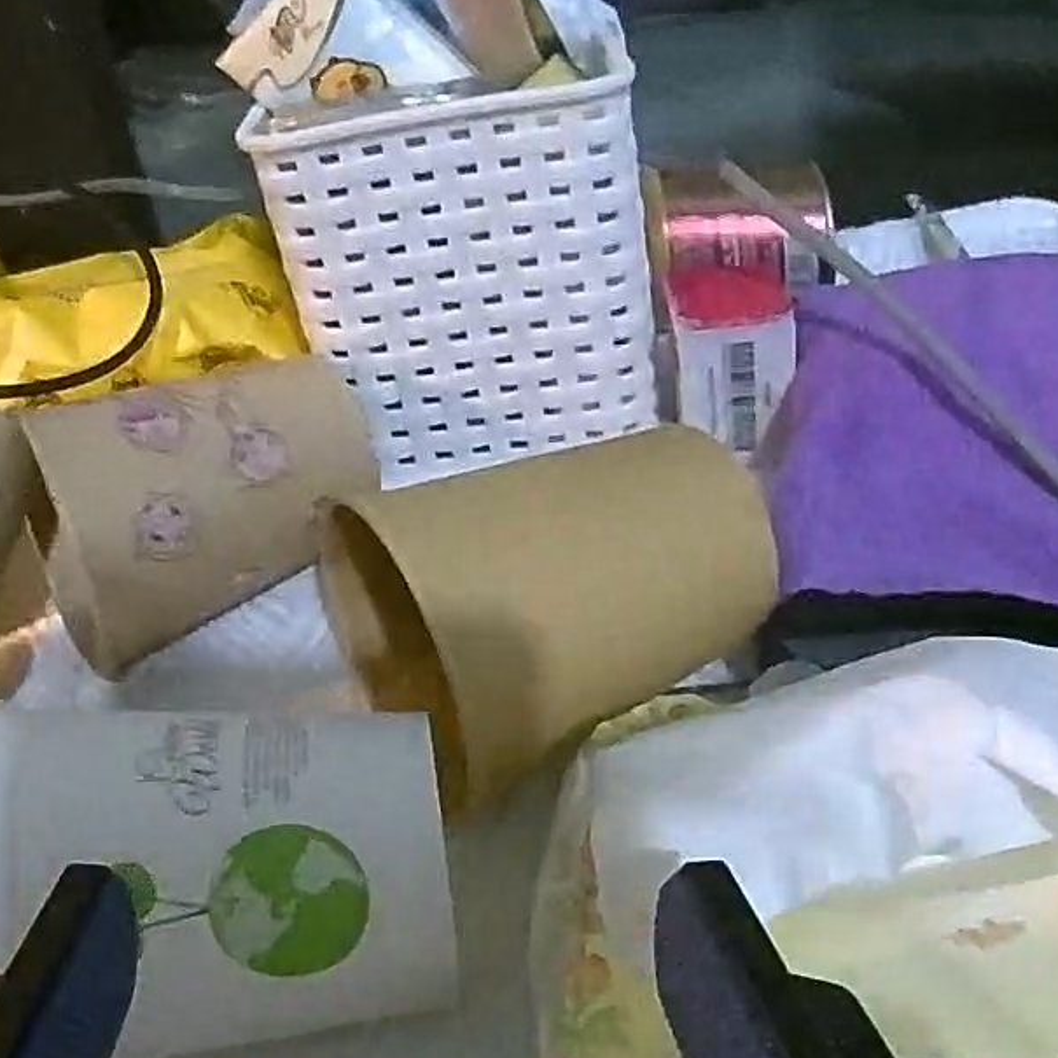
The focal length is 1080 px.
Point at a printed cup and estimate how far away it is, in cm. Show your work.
Pixel: (184, 506)
Edge pixels: (52, 550), (377, 475)
Size in pixels = sqrt((377 - 52)^2 + (550 - 475)^2) = 334 px
True size ≈ 8.1 cm
Distance = focal length * true size / size in pixels = 1080 * 8.1 / 334 = 26.2 cm
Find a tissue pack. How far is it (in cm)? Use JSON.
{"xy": [936, 908], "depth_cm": 12.2}
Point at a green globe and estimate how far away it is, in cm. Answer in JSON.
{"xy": [287, 901], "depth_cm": 16.3}
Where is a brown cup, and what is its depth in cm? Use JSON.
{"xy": [551, 593], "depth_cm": 18.9}
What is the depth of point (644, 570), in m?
0.20
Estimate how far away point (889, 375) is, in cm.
24.2
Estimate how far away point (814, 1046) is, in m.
0.08
